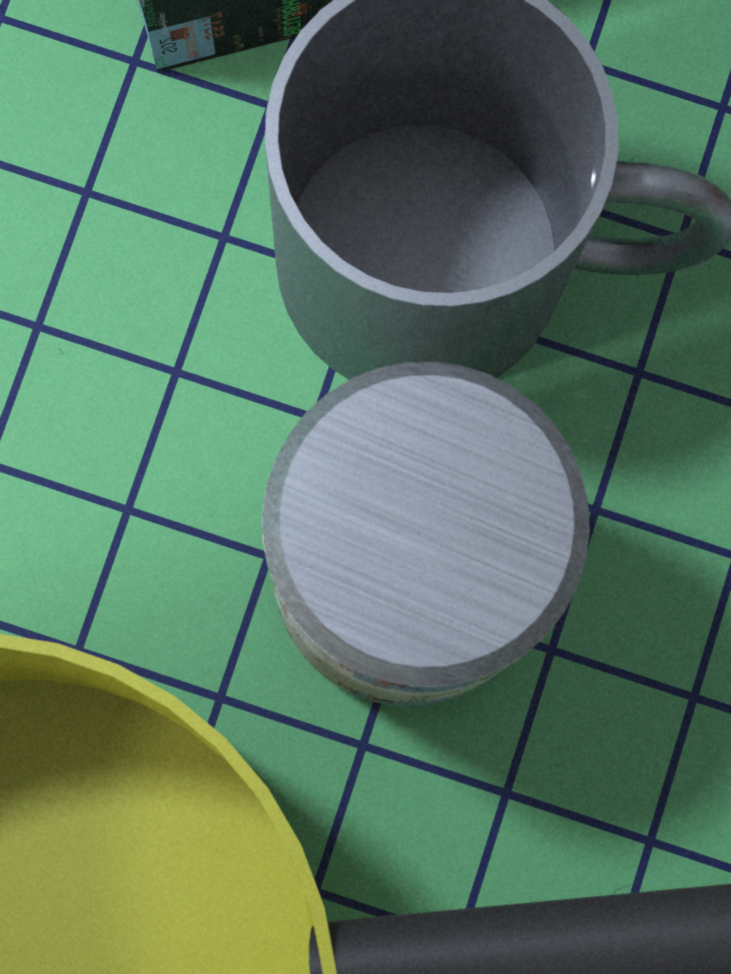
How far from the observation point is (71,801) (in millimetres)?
541

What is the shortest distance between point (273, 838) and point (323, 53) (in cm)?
20.8

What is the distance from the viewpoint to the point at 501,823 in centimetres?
54.7

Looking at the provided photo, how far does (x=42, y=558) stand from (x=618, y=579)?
0.160m

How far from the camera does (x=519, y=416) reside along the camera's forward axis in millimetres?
452

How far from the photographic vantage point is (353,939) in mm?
450

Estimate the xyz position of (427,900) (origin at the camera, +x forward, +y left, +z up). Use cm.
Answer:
(54.3, -1.7, -11.2)

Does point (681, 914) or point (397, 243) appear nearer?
point (681, 914)

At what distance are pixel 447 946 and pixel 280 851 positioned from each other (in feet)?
0.342

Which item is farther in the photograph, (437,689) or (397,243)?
(397,243)

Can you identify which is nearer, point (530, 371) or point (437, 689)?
point (437, 689)

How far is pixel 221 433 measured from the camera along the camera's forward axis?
22.10 inches

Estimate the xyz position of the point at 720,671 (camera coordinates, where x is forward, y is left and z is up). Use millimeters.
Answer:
(554, -98, -51)

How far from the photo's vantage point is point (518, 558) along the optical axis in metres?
0.447

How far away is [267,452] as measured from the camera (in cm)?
56.1

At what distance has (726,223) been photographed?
1.619ft

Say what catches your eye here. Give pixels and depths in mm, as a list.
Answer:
- mug (453, 182): 570 mm

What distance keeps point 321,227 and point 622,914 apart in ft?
0.725
